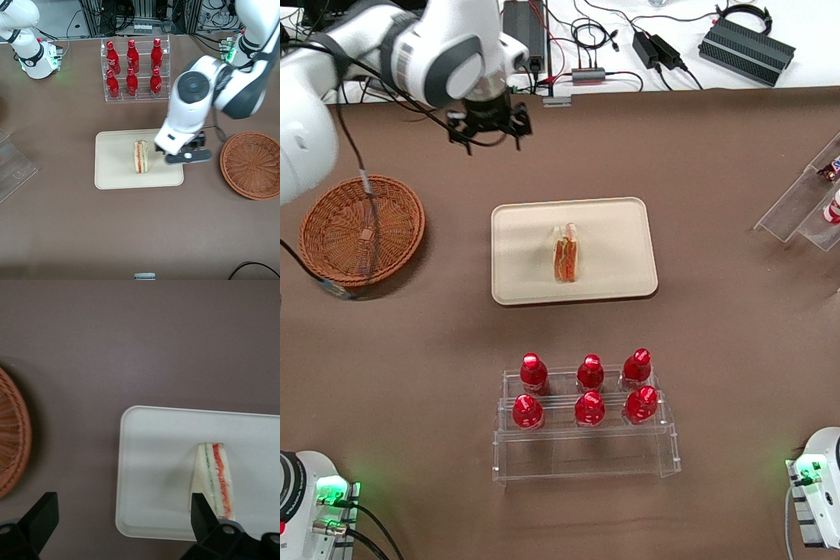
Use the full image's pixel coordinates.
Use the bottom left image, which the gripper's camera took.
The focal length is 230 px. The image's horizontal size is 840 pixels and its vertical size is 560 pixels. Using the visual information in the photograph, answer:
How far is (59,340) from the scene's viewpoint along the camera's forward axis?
424 millimetres

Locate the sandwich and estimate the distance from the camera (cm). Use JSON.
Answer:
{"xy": [216, 478], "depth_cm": 38.4}

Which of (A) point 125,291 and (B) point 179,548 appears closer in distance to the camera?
(A) point 125,291

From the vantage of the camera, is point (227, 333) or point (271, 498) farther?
point (271, 498)

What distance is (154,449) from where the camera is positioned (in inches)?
17.26

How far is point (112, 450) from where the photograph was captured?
442 mm

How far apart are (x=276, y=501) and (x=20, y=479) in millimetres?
513

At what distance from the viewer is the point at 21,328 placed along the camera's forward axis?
0.423 m

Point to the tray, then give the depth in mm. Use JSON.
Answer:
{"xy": [153, 455], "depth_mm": 440}

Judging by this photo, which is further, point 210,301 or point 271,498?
point 271,498

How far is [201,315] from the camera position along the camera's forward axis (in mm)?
413

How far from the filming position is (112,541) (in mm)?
461

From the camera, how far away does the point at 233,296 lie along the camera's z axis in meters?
0.408

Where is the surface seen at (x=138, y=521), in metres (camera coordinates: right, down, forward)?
(-0.003, 0.206, 0.454)

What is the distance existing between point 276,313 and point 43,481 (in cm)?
54.5

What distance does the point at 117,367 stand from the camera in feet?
1.398

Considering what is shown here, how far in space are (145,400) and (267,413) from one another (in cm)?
23.4

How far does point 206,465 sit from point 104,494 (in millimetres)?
208

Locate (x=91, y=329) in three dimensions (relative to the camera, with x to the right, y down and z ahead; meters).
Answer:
(-0.089, -0.168, 0.421)
